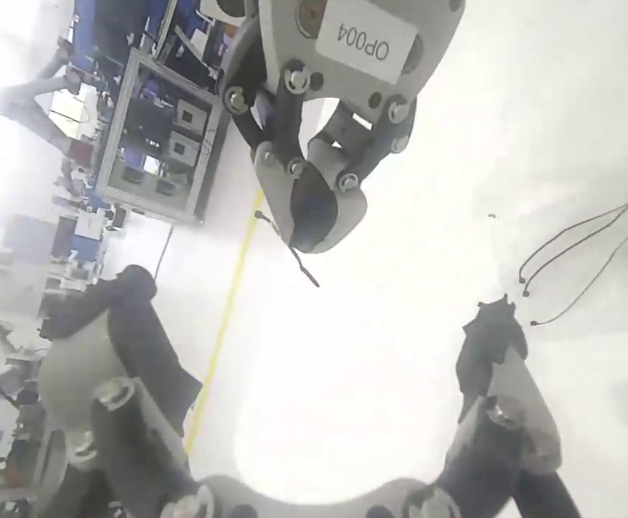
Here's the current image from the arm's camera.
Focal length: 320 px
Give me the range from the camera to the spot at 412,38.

0.13 m.

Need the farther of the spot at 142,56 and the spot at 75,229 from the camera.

The spot at 75,229.

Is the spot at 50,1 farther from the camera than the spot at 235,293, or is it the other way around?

The spot at 50,1.

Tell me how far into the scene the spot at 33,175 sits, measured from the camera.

4.67 m.

